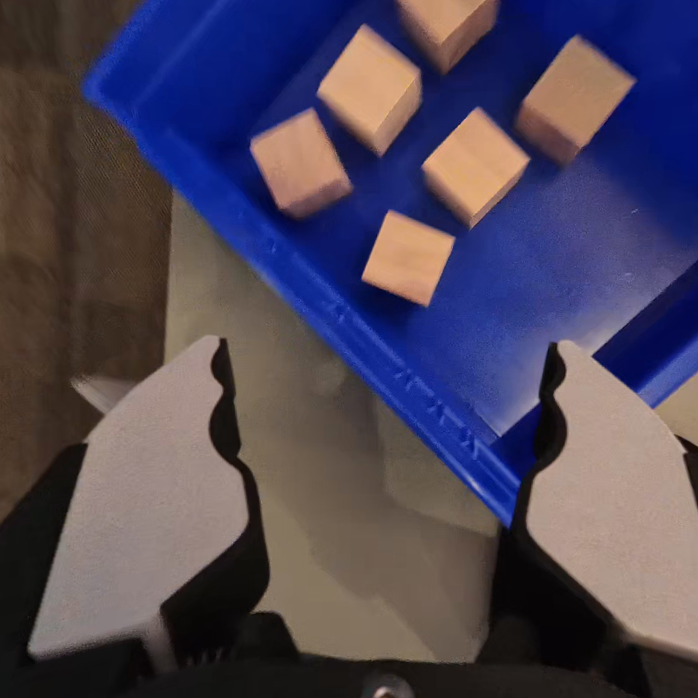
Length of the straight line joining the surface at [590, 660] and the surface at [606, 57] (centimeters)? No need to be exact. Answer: 29
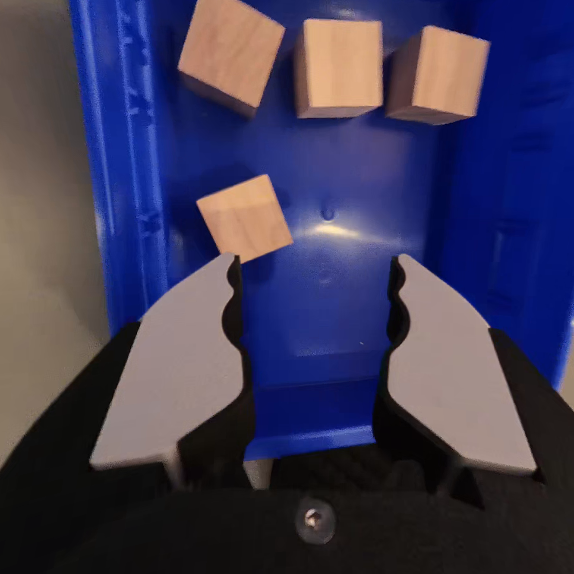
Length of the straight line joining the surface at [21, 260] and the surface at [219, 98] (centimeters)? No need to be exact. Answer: 15
